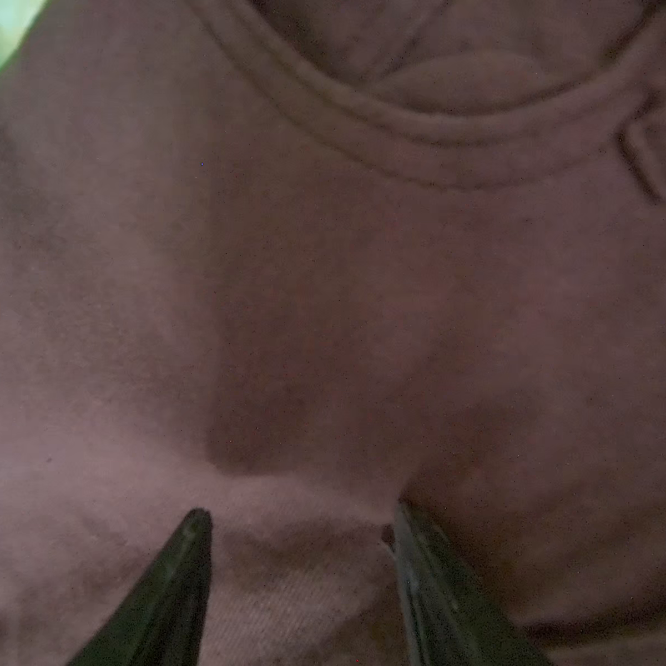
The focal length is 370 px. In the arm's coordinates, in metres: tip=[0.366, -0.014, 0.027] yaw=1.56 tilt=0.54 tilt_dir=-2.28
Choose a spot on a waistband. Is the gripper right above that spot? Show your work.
Waistband: pixel (427, 134)
Spot straight below the gripper: (308, 527)
Gap right in the picture ≈ 0.025 m
Gap up in the picture ≈ 0.094 m
Picture right, in the arm's axes = (cos(yaw), sin(yaw)) = (cos(1.56), sin(1.56)) = (0.011, 1.000)
Picture up, in the arm's axes = (-sin(yaw), cos(yaw)) = (-1.000, 0.011)
Move = gap right * picture right + gap up * picture up = 0.025 * (0.011, 1.000) + 0.094 * (-1.000, 0.011) = (-0.094, 0.026) m
New position = tip + move = (0.366, -0.014) + (-0.094, 0.026) = (0.272, 0.012) m
Length of the move = sqrt((-0.094)^2 + 0.026^2) = 0.098 m
Lined up (within 0.02 m)? 0.098 >= 0.02, so no
